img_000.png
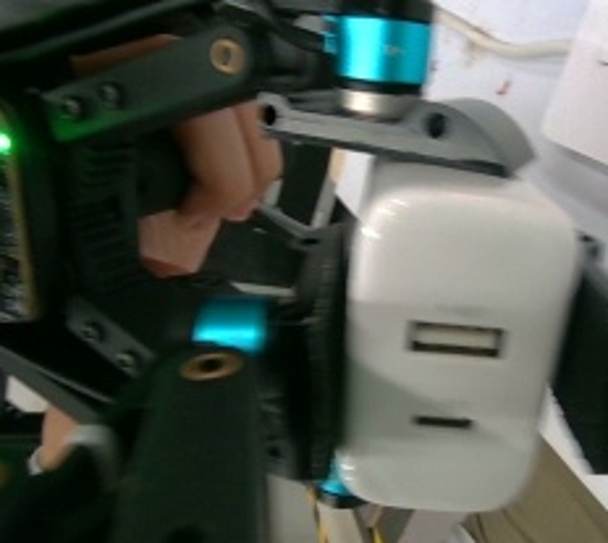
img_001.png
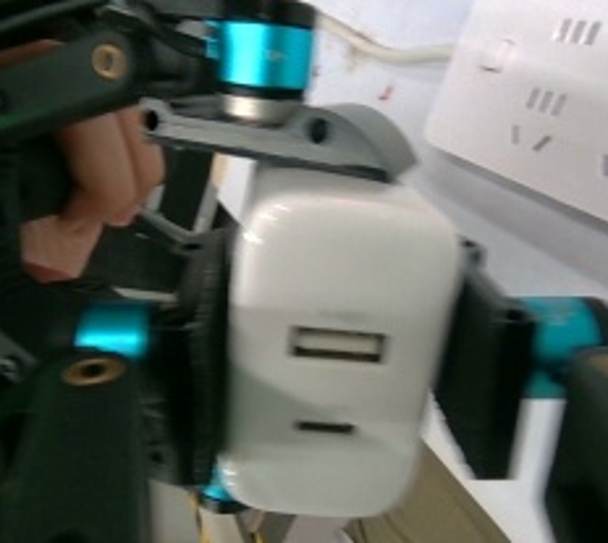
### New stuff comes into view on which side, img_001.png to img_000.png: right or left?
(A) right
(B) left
B

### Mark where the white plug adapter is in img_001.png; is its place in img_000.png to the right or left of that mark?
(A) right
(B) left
A

